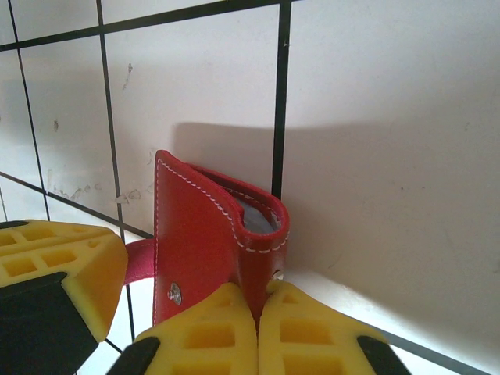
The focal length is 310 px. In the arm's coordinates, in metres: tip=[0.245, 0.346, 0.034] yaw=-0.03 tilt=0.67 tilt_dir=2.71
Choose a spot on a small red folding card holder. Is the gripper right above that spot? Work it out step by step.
Small red folding card holder: at (221, 228)
Where the gripper would land: (294, 274)
Offset right in the picture ≈ -0.010 m
Offset up in the picture ≈ 0.023 m
Picture right, in the arm's axes = (cos(yaw), sin(yaw)) = (cos(-0.03), sin(-0.03)) = (1.000, -0.030)
Picture up, in the arm's axes = (-sin(yaw), cos(yaw)) = (0.030, 1.000)
Move = offset right × picture right + offset up × picture up = -0.010 × (1.000, -0.030) + 0.023 × (0.030, 1.000) = (-0.009, 0.023) m
New position = tip + move = (0.245, 0.346) + (-0.009, 0.023) = (0.236, 0.369) m
Length of the move = √((-0.009)² + 0.023²) = 0.025 m
Lined up (within 0.02 m)? 0.025 ≥ 0.02, so no
